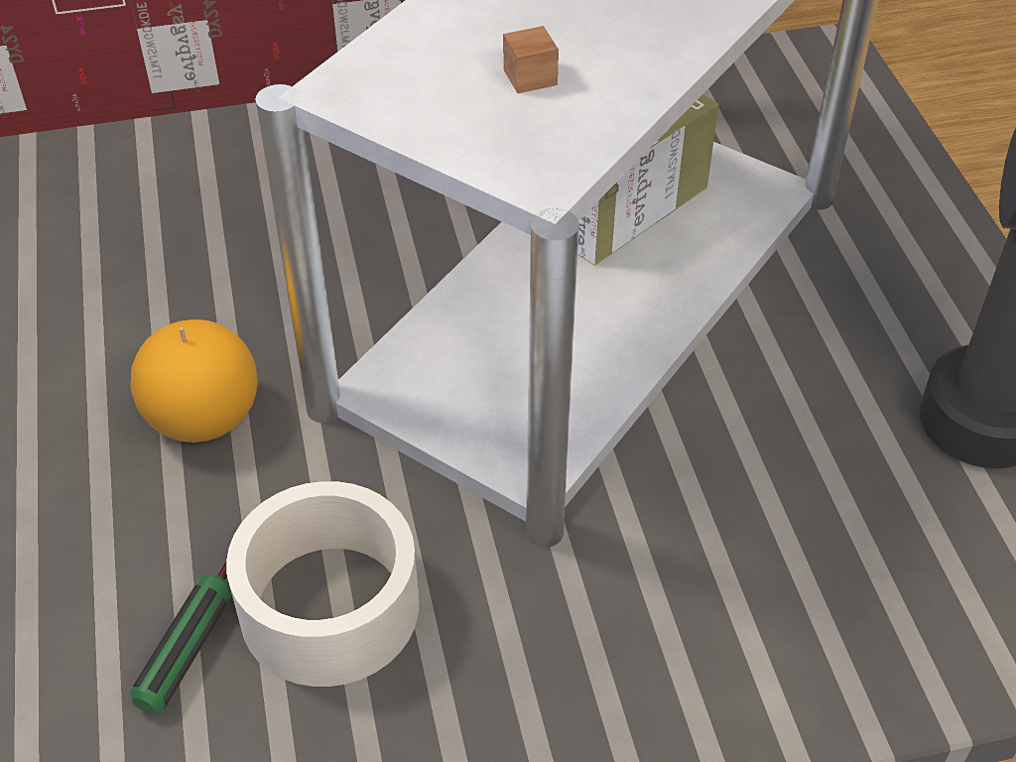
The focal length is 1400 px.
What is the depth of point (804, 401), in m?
0.840
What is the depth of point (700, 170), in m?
0.929
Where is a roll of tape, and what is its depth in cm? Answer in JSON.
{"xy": [311, 531], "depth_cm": 75.3}
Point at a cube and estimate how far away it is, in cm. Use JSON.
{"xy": [530, 60], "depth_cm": 65.5}
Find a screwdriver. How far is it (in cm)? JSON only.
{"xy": [181, 643], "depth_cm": 70.6}
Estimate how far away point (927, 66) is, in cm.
241.7
